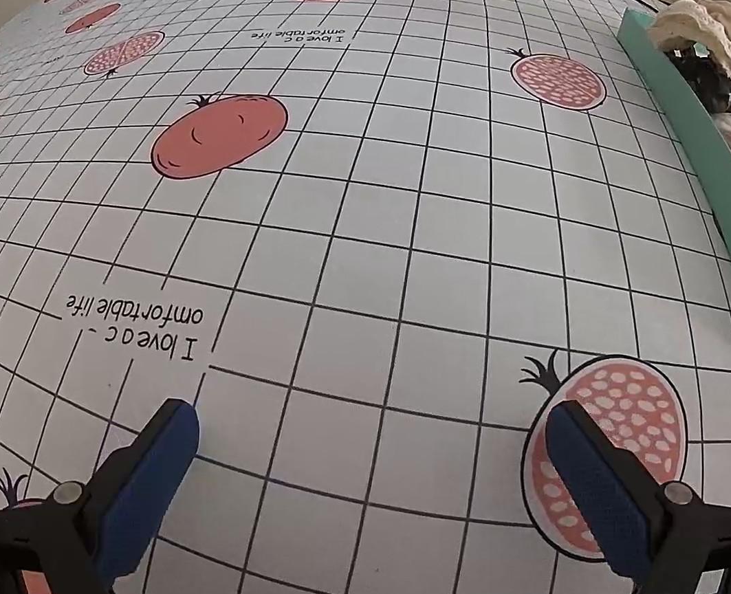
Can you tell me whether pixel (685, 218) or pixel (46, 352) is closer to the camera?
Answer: Pixel (46, 352).
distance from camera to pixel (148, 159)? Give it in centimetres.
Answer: 18.3 centimeters.
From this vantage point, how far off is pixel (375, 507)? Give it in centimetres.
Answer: 10.8 centimeters.
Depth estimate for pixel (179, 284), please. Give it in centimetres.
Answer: 14.6 centimeters.
